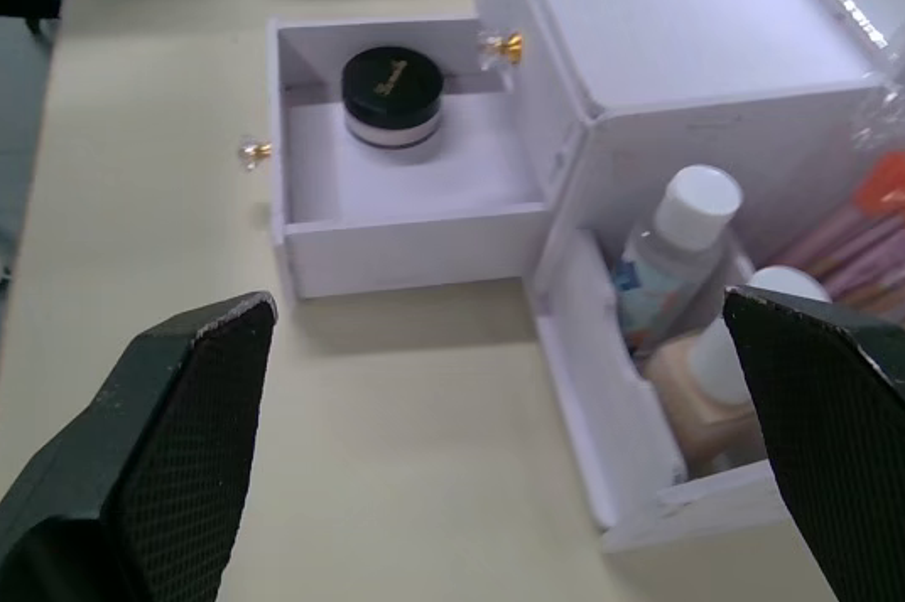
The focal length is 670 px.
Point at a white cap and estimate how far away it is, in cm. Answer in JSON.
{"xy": [701, 201], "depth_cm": 21.4}
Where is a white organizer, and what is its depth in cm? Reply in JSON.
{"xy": [679, 10], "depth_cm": 27.1}
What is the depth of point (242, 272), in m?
0.315
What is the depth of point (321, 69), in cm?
36.4
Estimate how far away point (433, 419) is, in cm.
28.2
